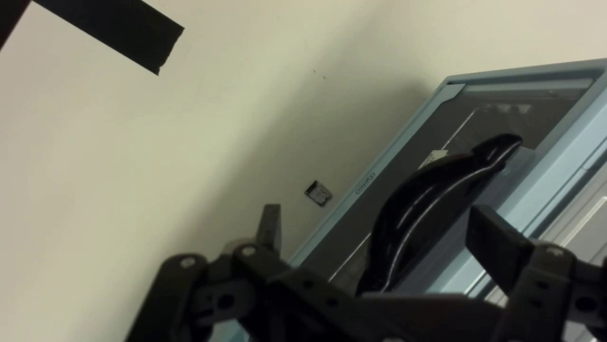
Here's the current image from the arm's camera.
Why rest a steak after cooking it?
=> Resting lets the juices settle back through the meat so fewer run out when it is cut.
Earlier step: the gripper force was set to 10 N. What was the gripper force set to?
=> The gripper force was set to 10 N.
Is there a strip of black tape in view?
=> Yes, there is a black strip that looks like tape at the top left.
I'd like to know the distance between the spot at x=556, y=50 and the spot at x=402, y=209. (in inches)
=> 13.6 in
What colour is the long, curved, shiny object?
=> The curved object is black.
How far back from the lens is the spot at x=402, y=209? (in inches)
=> 7.8 in
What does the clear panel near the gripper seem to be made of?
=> Clear plastic or glass.
